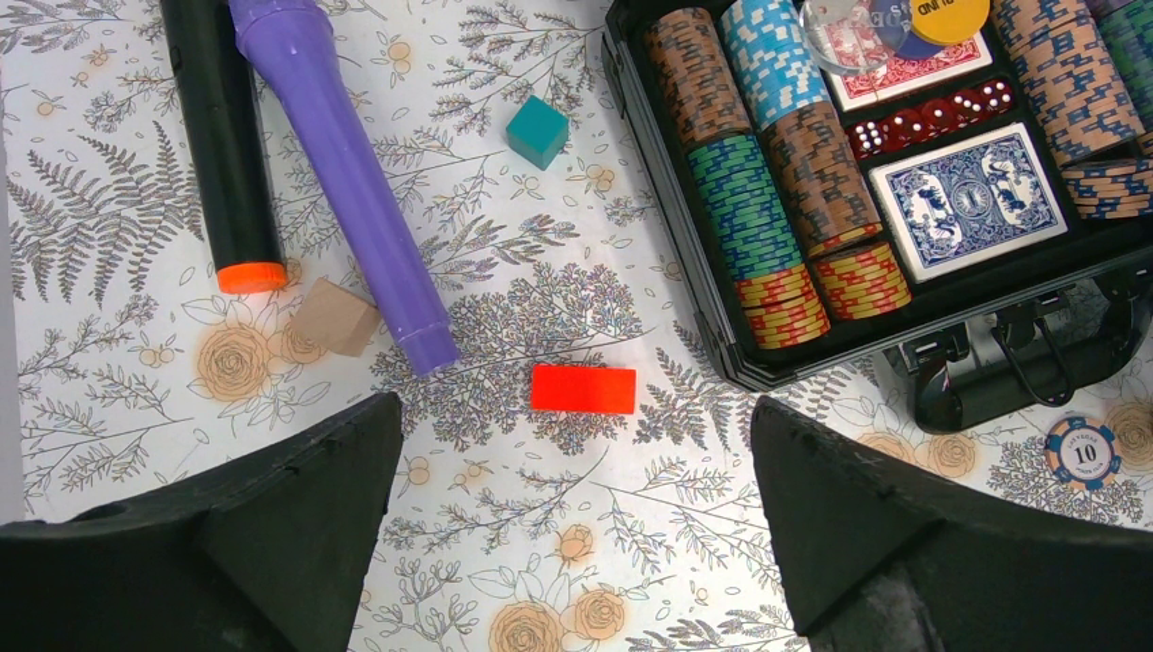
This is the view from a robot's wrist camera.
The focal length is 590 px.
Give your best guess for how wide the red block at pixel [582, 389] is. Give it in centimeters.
2.6

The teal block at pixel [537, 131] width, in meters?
0.030

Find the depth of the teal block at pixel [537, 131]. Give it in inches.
12.3

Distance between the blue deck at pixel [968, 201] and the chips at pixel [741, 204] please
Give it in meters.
0.130

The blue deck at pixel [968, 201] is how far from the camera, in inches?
12.2

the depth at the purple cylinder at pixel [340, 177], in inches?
11.8

